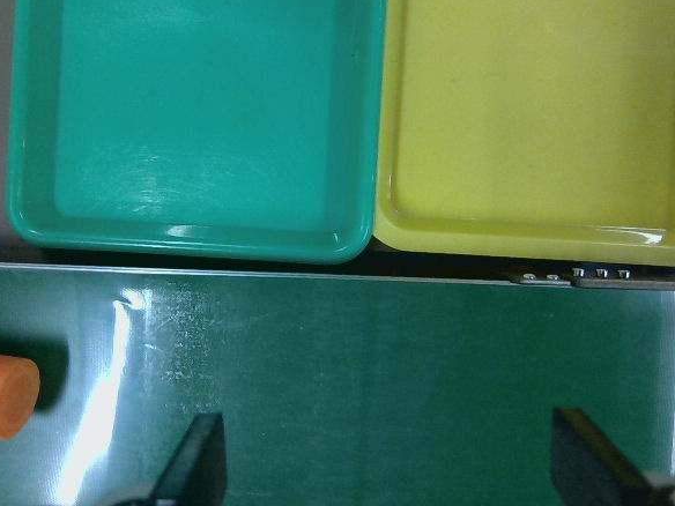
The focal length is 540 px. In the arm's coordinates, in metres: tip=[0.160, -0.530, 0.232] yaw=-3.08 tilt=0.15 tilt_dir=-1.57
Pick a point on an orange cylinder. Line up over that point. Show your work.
Orange cylinder: at (4, 379)
Spot straight below the gripper: (363, 332)
Error right in the picture ≈ -0.200 m
Error up in the picture ≈ -0.017 m
Picture right, in the arm's axes = (cos(yaw), sin(yaw)) = (cos(-3.08), sin(-3.08)) = (-0.998, -0.062)
Picture up, in the arm's axes = (-sin(yaw), cos(yaw)) = (0.062, -0.998)
Move = error right · picture right + error up · picture up = -0.200 · (-0.998, -0.062) + (-0.017) · (0.062, -0.998) = (0.199, 0.029) m
Target = tip + move = (0.160, -0.530) + (0.199, 0.029) = (0.359, -0.501) m
Distance to move = √(0.199² + 0.029²) = 0.201 m
Lined up before moving (within 0.02 m)? 0.201 ≥ 0.02, so no
